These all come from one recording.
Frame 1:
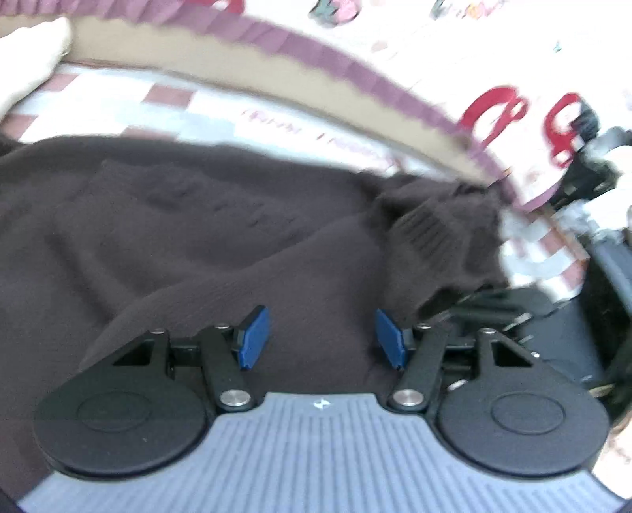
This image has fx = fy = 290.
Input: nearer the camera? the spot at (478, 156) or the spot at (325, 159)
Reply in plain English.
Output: The spot at (325, 159), by the look of it.
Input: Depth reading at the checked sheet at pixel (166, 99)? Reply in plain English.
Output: 34.1 centimeters or so.
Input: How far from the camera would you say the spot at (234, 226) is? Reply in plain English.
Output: Approximately 24.0 centimeters.
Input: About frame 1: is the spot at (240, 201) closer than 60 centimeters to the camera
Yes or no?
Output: Yes
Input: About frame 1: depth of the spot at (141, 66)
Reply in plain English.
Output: 35.8 centimeters from the camera.
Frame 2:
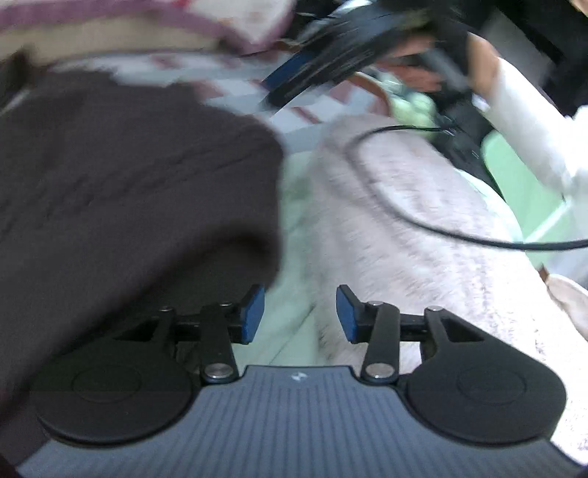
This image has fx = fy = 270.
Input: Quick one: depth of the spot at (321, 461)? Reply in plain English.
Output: About 3.6 centimeters from the camera.
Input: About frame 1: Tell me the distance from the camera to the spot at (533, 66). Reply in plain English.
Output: I'd say 44.6 centimeters.
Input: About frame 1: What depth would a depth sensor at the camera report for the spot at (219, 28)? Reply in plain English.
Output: The camera is 35.0 centimeters from the spot at (219, 28).
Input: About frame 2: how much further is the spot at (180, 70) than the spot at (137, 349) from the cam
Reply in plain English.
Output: Just about 42.9 centimeters.
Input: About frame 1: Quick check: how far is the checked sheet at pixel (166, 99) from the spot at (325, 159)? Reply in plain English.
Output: Just about 25.4 centimeters.
